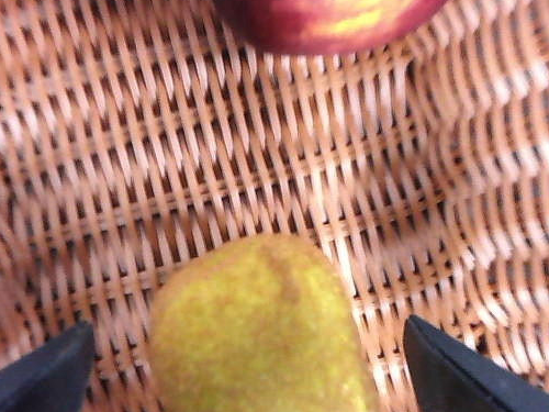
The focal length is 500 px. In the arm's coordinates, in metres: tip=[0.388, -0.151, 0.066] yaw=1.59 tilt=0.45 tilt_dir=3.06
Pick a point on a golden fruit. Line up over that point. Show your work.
Golden fruit: at (265, 378)
Spot straight below the gripper: (254, 332)
Error right in the picture ≈ 0.002 m
Error up in the picture ≈ -0.008 m
Picture right, in the arm's axes = (cos(yaw), sin(yaw)) = (cos(1.59), sin(1.59)) = (-0.019, 1.000)
Picture up, in the arm's axes = (-sin(yaw), cos(yaw)) = (-1.000, -0.019)
Move = error right × picture right + error up × picture up = 0.002 × (-0.019, 1.000) + (-0.008) × (-1.000, -0.019) = (0.008, 0.002) m
Goal = tip + move = (0.388, -0.151) + (0.008, 0.002) = (0.396, -0.149) m
Length of the move = √(0.008² + 0.002²) = 0.008 m
Lined up already (within 0.02 m)? 0.008 < 0.02, so yes
